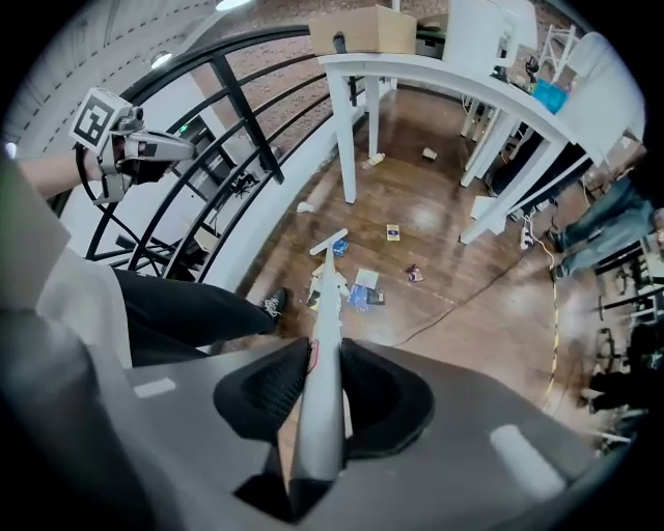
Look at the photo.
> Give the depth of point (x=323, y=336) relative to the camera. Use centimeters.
11.7cm, roughly.
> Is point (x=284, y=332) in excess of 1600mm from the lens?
No.
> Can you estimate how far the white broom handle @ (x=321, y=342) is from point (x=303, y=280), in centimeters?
I'd say 73.3cm.
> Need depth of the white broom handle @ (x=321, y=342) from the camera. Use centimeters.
Its depth is about 11.1cm.
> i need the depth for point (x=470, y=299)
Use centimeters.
Depth: 64.3cm.
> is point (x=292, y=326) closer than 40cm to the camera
No.
